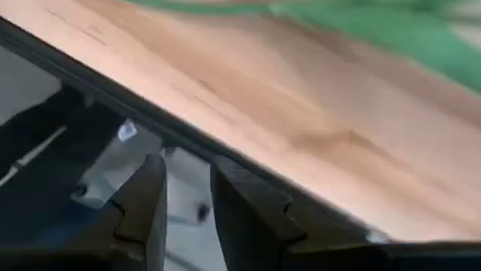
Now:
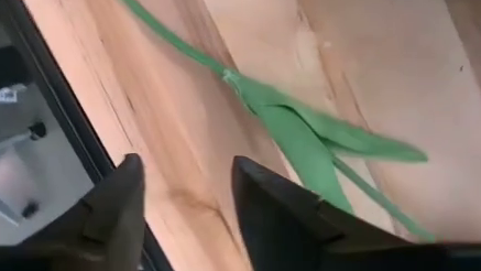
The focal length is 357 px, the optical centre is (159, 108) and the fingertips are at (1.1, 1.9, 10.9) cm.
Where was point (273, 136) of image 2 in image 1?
[358, 36]
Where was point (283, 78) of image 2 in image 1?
out of view
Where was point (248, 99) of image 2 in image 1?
[313, 18]
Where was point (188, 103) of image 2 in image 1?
[257, 55]
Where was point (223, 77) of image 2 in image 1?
[274, 13]
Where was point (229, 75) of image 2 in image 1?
[278, 7]
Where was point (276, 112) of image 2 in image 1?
[350, 13]
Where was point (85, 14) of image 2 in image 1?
[125, 38]
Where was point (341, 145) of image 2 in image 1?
out of view
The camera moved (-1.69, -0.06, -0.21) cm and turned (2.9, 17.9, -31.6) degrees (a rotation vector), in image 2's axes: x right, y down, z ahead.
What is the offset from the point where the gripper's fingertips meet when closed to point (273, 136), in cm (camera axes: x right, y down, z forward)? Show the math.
In image 1: (358, 36)
Lens distortion: small
With the camera's turn undone = (358, 36) rotated by (-2.9, -17.9, 31.6) degrees = (237, 134)
Shift in x = 237 - 273 = -36 px
Pixels from centre = 237 - 159 = 78 px
Depth = (focal length * move right - pixels from centre * move ahead) / shift = (357 * (-1.69) - 78 * (-0.21)) / (-36) = (-603.33 - (-16.38)) / (-36) = -586.95 / (-36) = 16.3 cm
Right of the camera = (x - centre x) * depth / focal length = (273 - 159) * 16.3 / 357 = 5.2 cm
Down from the camera = (y - centre y) * depth / focal length = (136 - 108) * 16.3 / 357 = 1.3 cm
From the fingertips = (right, down, depth) - fingertips = (5.2, 1.3, 16.3) - (1.1, 1.9, 10.9) = (4.1, -0.6, 5.4) cm
Is that point where the fingertips would close? no
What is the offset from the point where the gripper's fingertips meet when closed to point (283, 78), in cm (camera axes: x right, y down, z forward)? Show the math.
In image 1: out of view, so can't triangulate
Depth ~ 17.2 cm
Right of the camera = (x - centre x) * depth / focal length = (283 - 159) * 17.2 / 357 = 6.0 cm
Down from the camera = (y - centre y) * depth / focal length = (78 - 108) * 17.2 / 357 = -1.4 cm
From the fingertips = (right, down, depth) - fingertips = (6.0, -1.4, 17.2) - (1.1, 1.9, 10.9) = (4.9, -3.3, 6.3) cm
Is that point where the fingertips would close? no
